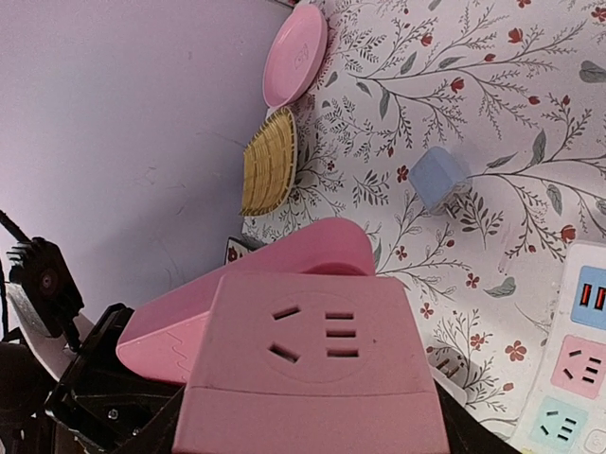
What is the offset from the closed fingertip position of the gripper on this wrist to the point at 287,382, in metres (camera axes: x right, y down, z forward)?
(-0.005, -0.017, -0.026)

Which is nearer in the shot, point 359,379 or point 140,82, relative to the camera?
point 359,379

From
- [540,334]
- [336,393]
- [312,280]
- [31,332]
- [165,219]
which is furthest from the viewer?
[165,219]

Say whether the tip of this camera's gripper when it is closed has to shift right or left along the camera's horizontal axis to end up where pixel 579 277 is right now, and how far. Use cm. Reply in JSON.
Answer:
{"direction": "right", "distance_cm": 16.0}

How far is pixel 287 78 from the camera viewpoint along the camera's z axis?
550 millimetres

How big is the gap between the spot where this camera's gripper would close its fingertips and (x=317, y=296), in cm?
3.1

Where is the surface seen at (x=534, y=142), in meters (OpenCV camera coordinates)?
(0.173, -0.062, 0.195)

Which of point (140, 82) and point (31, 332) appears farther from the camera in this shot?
point (140, 82)

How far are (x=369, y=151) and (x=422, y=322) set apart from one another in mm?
195

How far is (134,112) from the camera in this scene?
554 mm

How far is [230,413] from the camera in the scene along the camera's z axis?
0.060 m

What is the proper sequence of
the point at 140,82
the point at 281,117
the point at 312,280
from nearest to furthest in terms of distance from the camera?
the point at 312,280
the point at 281,117
the point at 140,82

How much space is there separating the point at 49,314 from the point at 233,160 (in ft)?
1.916

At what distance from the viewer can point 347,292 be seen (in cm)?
9.6

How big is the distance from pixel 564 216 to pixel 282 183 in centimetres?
41.1

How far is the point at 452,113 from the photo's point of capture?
10.35 inches

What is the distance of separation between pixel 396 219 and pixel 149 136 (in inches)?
20.29

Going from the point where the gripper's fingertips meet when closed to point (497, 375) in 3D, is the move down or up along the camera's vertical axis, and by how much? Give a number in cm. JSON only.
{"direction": "down", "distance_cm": 6.5}

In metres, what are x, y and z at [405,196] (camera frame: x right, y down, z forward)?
(0.100, -0.029, 0.308)

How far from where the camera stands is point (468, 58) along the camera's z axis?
246 millimetres

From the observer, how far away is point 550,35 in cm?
17.3

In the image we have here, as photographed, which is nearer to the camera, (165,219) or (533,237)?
(533,237)

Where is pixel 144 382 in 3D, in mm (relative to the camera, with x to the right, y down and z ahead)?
(-84, 83, 142)

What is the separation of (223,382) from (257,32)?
2.379ft

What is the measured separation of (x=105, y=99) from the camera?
20.28 inches

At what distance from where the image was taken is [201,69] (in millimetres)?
593

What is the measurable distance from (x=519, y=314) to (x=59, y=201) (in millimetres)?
738
